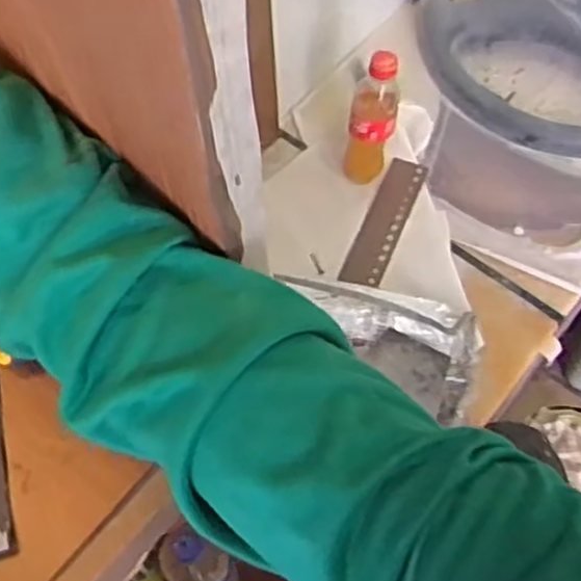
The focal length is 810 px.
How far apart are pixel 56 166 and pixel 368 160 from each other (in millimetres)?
683

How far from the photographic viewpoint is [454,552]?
24.0cm

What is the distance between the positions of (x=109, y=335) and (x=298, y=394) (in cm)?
7.0

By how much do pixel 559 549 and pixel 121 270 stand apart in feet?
0.542

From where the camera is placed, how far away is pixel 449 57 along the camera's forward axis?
3.393ft

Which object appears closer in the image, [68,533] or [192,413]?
[192,413]

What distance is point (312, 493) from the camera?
25.1 cm

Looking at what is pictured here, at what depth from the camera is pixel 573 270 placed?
897 mm

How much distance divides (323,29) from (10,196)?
0.775 meters

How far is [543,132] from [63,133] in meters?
0.811

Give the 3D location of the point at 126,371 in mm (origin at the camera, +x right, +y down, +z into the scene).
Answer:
(-56, 28, 276)

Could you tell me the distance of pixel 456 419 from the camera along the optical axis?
0.797 meters

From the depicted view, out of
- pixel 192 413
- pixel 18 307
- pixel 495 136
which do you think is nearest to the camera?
pixel 192 413

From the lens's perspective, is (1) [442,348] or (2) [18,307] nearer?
(2) [18,307]

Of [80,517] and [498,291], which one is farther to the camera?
[498,291]

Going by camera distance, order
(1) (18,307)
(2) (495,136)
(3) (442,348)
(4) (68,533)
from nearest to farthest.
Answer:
(1) (18,307), (4) (68,533), (3) (442,348), (2) (495,136)

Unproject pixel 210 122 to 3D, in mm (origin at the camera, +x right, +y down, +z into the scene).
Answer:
(-24, -50, 236)

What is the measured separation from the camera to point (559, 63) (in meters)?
1.035

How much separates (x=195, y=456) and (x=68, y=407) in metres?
0.053

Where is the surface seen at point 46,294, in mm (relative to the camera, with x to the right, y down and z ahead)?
(-86, 1, 285)

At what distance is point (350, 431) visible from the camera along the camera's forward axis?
259mm

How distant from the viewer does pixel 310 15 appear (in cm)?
95.3

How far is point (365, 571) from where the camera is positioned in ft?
0.815
